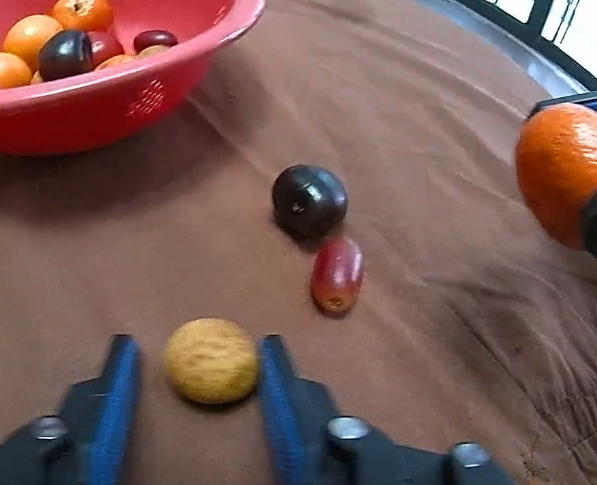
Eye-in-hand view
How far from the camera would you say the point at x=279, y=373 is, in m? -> The point at x=279, y=373 sits about 0.105 metres away.
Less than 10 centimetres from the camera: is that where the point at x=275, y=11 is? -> No
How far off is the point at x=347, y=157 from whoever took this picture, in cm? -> Close to 19.6 centimetres.
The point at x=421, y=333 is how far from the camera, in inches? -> Roughly 5.8 inches.
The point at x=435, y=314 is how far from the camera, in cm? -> Somewhere near 15.2 centimetres.
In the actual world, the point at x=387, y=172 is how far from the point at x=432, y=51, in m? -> approx 0.167 metres
